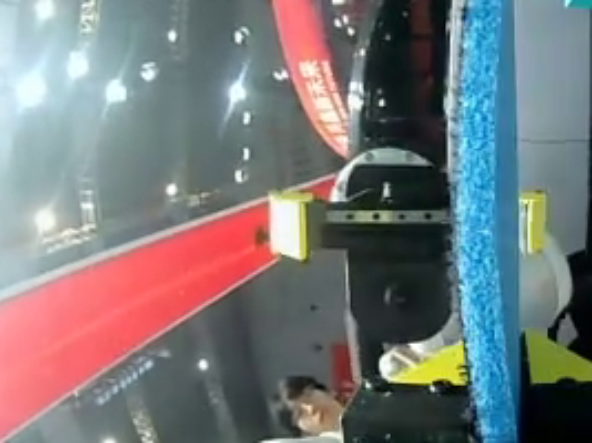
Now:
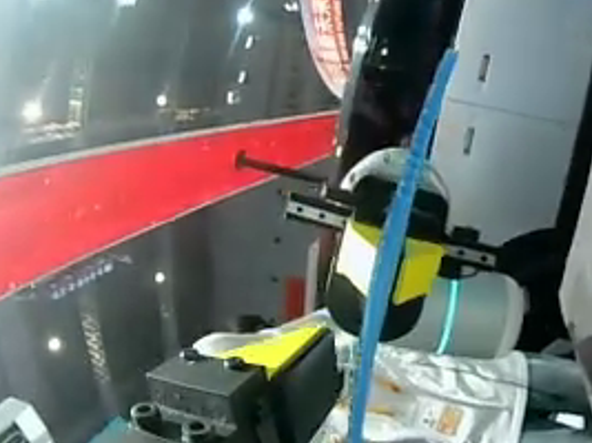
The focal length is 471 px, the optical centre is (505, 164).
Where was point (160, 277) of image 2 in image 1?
[204, 365]
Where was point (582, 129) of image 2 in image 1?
out of view
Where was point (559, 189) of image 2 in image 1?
[584, 211]
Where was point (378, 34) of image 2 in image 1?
[370, 87]
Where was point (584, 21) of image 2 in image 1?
[573, 37]
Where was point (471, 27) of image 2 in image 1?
[462, 65]
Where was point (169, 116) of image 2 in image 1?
[182, 204]
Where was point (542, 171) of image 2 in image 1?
[562, 194]
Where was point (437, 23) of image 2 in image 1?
[428, 66]
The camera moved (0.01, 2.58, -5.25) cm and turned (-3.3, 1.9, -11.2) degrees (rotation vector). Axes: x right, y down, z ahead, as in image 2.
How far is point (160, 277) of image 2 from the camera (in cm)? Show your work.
In image 1: (204, 365)
Lens distortion: too large to triangulate
Depth ≈ 430.9 cm
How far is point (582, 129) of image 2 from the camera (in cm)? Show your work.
In image 1: out of view, so can't triangulate
Depth ≈ 271.7 cm
